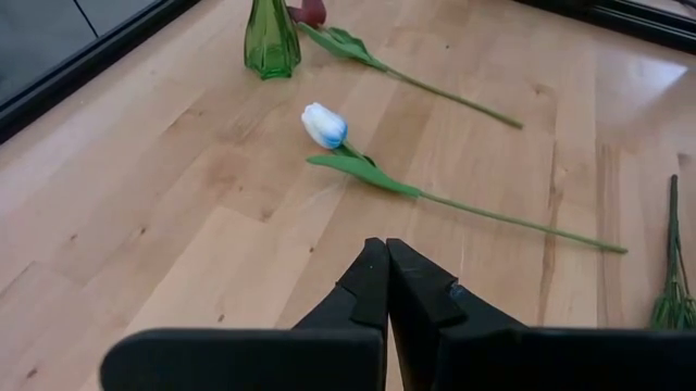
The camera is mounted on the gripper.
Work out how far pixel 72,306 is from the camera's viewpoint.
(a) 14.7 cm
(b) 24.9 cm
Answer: (b) 24.9 cm
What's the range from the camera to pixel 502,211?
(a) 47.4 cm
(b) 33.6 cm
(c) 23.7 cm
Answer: (b) 33.6 cm
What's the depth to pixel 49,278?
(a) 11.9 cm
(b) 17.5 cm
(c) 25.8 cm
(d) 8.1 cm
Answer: (c) 25.8 cm
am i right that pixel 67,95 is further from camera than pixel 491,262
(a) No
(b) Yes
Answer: (b) Yes
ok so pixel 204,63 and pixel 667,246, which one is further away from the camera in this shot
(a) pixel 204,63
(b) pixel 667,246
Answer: (a) pixel 204,63
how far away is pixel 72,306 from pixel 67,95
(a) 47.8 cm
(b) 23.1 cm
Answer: (b) 23.1 cm
